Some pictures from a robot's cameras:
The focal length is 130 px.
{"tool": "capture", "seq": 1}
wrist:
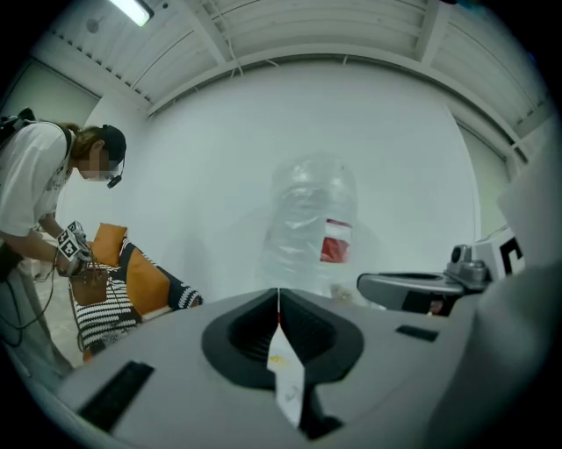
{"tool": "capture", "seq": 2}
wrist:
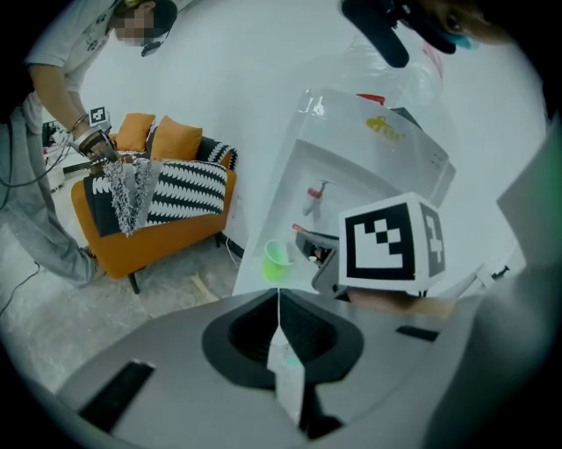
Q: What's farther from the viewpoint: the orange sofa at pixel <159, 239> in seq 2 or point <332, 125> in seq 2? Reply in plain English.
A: Comparing point <332, 125> in seq 2 and the orange sofa at pixel <159, 239> in seq 2, the more distant object is the orange sofa at pixel <159, 239> in seq 2.
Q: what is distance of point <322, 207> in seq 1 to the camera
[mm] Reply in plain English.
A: Looking through the camera, point <322, 207> in seq 1 is about 289 millimeters away.
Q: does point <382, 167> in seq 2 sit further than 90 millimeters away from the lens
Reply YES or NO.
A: YES.
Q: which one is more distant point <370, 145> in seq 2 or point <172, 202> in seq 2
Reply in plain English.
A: Between point <172, 202> in seq 2 and point <370, 145> in seq 2, the one that lies farther from the camera is point <172, 202> in seq 2.
